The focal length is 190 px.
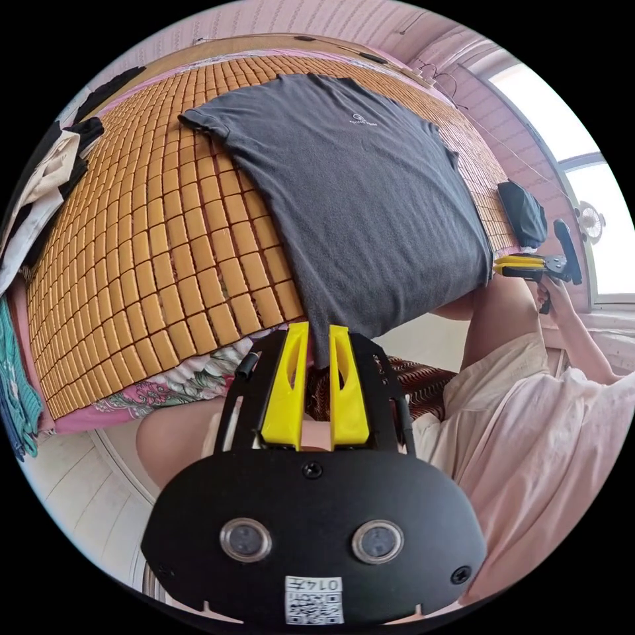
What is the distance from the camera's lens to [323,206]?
23.8 cm

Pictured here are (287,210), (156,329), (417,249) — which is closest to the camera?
(156,329)

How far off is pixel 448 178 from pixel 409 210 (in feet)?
0.805

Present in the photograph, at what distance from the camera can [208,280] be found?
20.2cm

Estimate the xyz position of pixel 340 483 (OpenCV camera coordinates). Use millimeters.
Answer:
(6, 47, 42)

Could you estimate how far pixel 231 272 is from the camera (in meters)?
0.210

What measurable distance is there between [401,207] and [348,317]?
0.227 metres

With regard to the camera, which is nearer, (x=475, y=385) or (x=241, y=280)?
(x=241, y=280)

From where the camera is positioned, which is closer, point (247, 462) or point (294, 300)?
point (247, 462)

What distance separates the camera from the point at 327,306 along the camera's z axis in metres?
0.240

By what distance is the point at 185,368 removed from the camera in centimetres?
19.8

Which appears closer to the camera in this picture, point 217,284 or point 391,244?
point 217,284

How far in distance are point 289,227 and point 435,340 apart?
122.4 cm

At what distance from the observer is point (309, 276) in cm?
22.9

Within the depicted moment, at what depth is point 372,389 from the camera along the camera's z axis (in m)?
0.078

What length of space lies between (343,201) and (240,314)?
0.222 metres

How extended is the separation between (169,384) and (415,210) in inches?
19.51

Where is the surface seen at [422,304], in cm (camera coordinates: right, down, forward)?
(19.5, -3.6, 32.1)

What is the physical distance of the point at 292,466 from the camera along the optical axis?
0.046m

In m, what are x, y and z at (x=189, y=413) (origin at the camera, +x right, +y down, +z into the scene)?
(-0.189, 0.131, 0.213)

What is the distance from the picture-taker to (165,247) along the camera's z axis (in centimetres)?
18.5

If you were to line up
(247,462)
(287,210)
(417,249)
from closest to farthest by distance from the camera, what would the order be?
(247,462) < (287,210) < (417,249)

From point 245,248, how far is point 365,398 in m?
0.222
